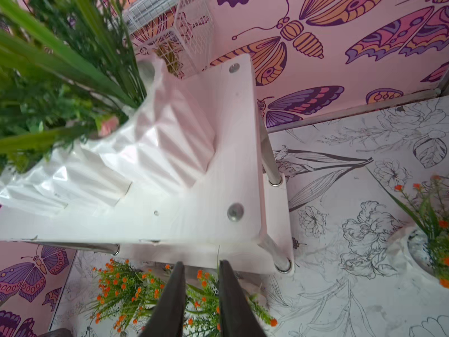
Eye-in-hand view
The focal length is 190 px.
Query: Move the end effector until it points at the orange-flowered plant located at (126, 305) — how far in each direction, sideways and vertical?
Result: left 147 mm, down 307 mm
